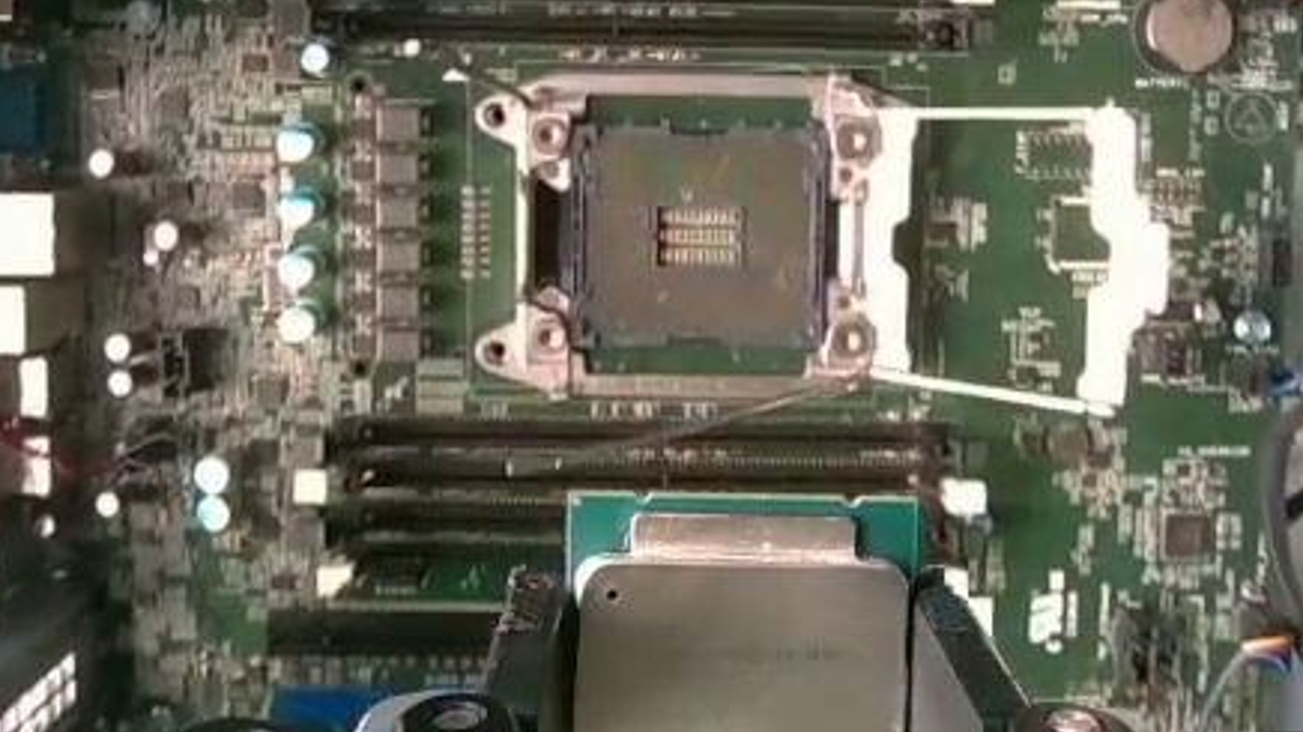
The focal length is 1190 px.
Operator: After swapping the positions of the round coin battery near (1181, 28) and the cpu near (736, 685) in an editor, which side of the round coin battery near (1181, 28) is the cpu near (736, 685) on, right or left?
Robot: Right.
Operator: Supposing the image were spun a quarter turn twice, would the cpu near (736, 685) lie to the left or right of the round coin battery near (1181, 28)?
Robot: Right.
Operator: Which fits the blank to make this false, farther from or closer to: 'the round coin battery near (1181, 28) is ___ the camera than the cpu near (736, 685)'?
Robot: Closer to.
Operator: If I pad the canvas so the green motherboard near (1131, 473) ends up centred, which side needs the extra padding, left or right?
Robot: Right.
